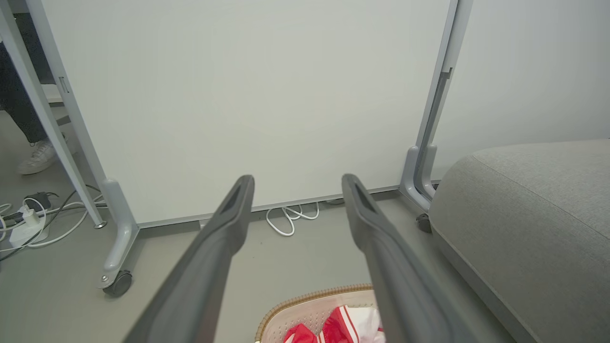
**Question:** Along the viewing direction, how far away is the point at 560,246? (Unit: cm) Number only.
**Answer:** 36

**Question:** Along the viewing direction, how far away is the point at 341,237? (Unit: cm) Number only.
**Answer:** 78

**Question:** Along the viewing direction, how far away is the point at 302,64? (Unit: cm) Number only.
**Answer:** 61

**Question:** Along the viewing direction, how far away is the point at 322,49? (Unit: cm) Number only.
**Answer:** 61

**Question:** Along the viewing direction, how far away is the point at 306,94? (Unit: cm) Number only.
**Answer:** 65

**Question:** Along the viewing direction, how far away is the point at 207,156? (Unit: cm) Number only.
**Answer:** 66

